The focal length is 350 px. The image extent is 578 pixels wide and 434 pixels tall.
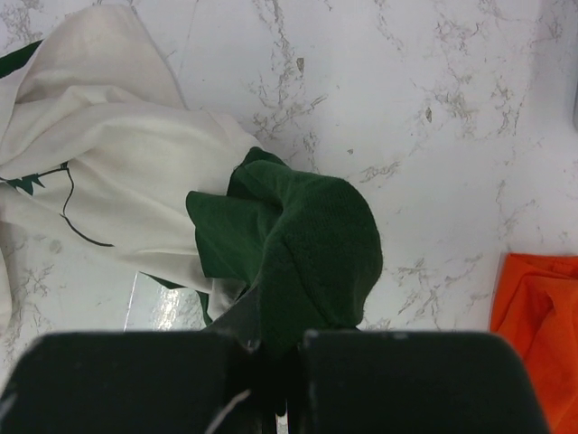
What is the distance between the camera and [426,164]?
1.056 ft

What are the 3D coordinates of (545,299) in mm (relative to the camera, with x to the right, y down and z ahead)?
(208, 66, 281)

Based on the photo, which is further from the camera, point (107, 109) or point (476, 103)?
point (476, 103)

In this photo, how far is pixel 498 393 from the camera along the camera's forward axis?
1.19 inches

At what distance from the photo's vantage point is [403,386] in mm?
31

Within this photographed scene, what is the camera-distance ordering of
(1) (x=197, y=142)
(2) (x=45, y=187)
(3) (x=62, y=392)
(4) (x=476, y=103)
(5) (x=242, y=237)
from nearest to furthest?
(3) (x=62, y=392) → (5) (x=242, y=237) → (1) (x=197, y=142) → (2) (x=45, y=187) → (4) (x=476, y=103)

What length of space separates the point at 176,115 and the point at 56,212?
5.87 inches

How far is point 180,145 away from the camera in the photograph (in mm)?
260

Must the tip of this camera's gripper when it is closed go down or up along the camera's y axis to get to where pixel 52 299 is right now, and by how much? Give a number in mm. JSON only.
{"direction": "down", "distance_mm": 55}

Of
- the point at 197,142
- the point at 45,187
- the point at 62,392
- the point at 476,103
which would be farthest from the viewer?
the point at 476,103

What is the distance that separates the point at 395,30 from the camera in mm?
332

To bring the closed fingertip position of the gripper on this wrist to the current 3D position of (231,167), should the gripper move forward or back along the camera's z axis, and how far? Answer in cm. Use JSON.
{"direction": "forward", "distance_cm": 10.5}

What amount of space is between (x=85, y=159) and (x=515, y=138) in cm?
37.8

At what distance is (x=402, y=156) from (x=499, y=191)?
9.3 cm

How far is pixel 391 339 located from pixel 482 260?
327 millimetres

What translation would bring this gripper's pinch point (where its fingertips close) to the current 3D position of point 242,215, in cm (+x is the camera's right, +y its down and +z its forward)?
(-2.3, -2.2, 4.5)

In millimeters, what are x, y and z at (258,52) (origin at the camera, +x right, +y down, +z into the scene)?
(-27, -157, 335)

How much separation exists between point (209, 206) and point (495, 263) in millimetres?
255

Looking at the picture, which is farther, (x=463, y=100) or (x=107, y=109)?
(x=463, y=100)

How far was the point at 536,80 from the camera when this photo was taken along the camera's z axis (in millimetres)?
325

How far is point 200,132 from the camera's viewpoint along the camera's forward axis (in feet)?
0.82

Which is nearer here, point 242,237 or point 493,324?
point 242,237

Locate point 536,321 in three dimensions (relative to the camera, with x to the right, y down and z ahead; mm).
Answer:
(210, 87, 295)

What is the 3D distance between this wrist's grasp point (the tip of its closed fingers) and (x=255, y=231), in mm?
37

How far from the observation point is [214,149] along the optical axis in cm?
25.3

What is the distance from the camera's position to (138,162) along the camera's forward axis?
0.907 ft

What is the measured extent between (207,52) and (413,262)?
0.28 m
